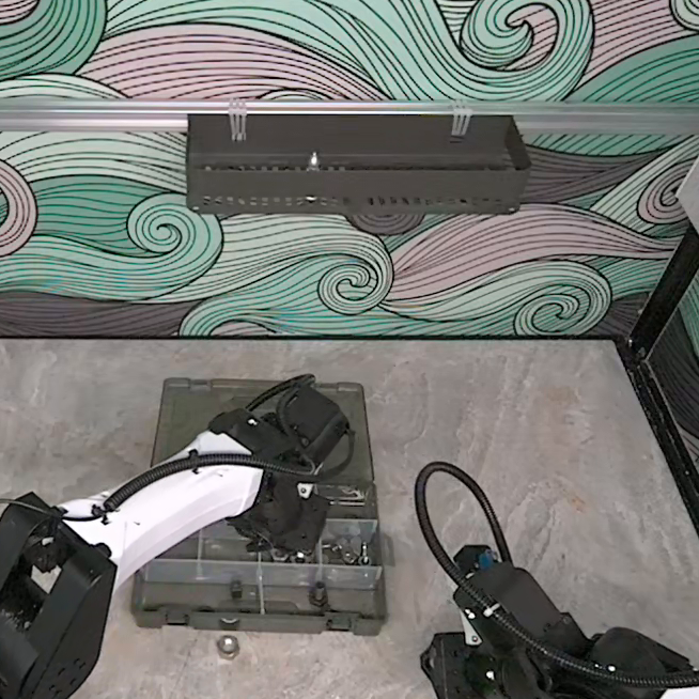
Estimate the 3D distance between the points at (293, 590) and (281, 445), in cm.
34.5
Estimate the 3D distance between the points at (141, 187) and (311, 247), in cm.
25.8
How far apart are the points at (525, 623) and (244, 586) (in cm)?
41.2
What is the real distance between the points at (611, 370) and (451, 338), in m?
0.246
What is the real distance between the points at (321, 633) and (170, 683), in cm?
18.6
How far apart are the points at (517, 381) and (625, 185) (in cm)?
30.9
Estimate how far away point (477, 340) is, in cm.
125.4
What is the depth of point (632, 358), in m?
1.261
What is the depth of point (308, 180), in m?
0.909
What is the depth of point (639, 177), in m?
1.060
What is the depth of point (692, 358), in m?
1.153
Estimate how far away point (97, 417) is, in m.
1.147
